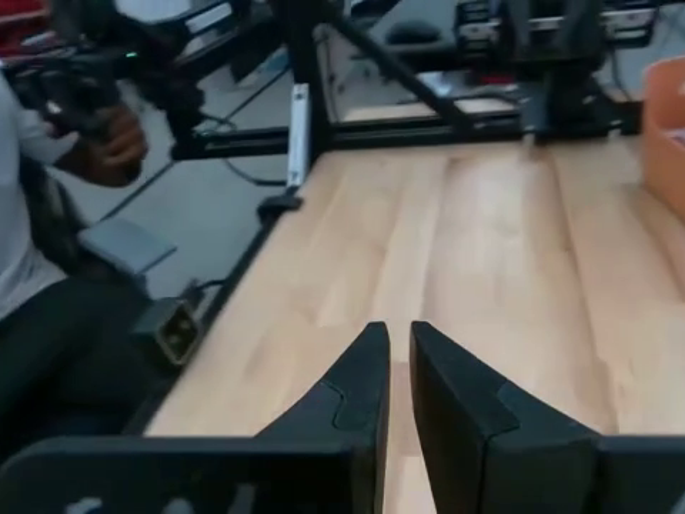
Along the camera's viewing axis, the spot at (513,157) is 61.0 cm out.
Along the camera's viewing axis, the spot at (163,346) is 38.3 cm out.
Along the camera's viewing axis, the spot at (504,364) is 35.0 cm out.
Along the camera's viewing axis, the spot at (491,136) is 65.4 cm out.
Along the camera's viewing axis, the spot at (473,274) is 43.8 cm out.
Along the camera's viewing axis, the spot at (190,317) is 41.2 cm out.
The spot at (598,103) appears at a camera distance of 61.1 cm.
